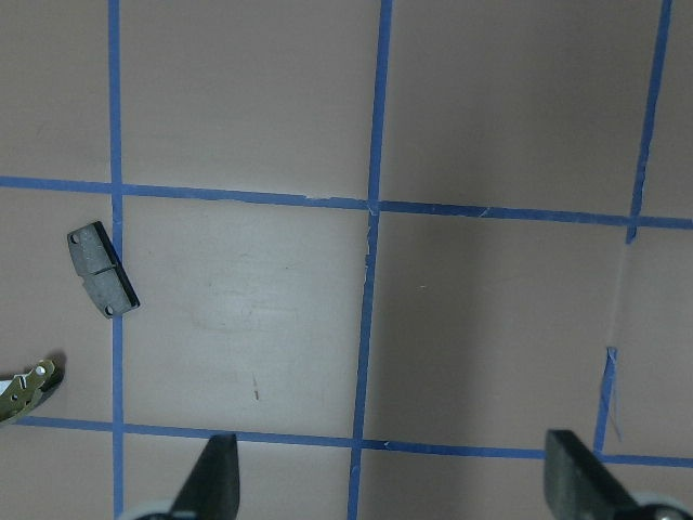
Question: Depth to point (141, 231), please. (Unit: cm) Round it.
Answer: 48 cm

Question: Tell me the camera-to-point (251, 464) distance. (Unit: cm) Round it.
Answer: 51 cm

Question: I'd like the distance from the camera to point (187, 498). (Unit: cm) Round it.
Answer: 11 cm

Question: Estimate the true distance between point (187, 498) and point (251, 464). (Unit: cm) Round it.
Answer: 43 cm

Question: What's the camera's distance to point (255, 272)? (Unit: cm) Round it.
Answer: 48 cm

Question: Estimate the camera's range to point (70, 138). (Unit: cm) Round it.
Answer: 46 cm

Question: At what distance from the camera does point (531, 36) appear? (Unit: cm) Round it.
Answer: 44 cm

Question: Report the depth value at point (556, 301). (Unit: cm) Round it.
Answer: 48 cm

